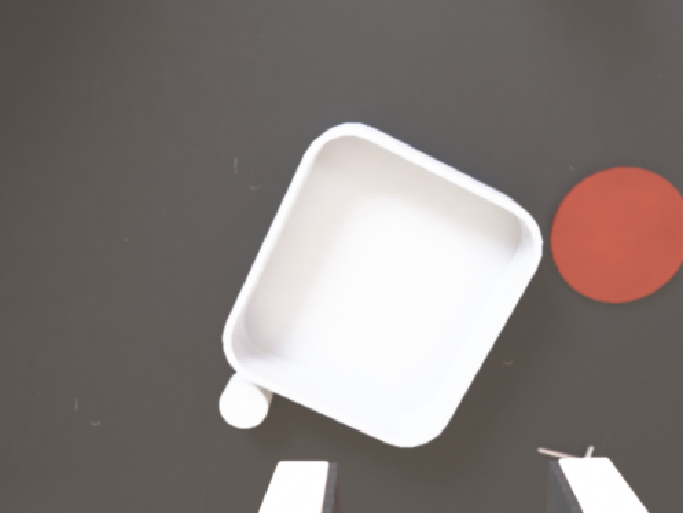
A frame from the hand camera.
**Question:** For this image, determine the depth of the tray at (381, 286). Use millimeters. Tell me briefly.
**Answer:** It's roughly 444 millimetres from the lens.

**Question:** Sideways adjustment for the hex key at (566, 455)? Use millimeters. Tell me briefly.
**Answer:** Should be 122 millimetres to the right.

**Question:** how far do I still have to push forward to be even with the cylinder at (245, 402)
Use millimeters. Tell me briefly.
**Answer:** Approx. 303 millimetres.

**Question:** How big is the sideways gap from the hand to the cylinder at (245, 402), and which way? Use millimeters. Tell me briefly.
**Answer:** Looks like 105 millimetres to the left.

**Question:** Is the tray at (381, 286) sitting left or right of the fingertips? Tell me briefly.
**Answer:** Confirmed: left.

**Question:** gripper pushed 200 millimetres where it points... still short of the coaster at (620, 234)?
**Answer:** yes

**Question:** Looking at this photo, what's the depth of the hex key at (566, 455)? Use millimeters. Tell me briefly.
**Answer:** Its depth is about 474 millimetres.

